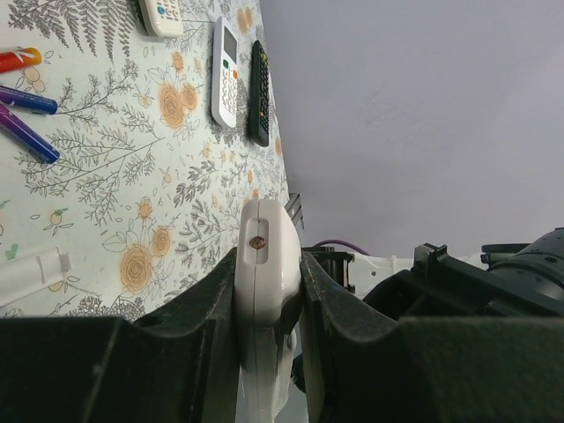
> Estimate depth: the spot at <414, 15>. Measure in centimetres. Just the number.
61.8
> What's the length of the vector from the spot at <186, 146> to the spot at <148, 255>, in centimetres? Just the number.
13.2
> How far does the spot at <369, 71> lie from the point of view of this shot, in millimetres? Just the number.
675
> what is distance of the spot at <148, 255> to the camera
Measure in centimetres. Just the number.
31.7
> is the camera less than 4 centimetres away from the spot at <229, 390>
No
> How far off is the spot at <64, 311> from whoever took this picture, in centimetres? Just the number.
23.3
